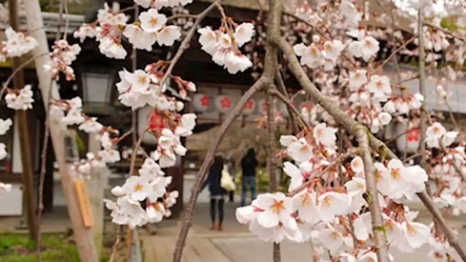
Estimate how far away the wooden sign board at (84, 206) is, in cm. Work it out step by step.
Endpoints: (78, 178), (90, 227)
Physical size ≈ 37.2 cm
Apparent size = √((90 - 78)² + (227 - 178)²) = 50 px
Focal length ≈ 510 px
Depth = focal length × physical size / apparent size = 510 × 37.2 / 50 = 379.4 cm
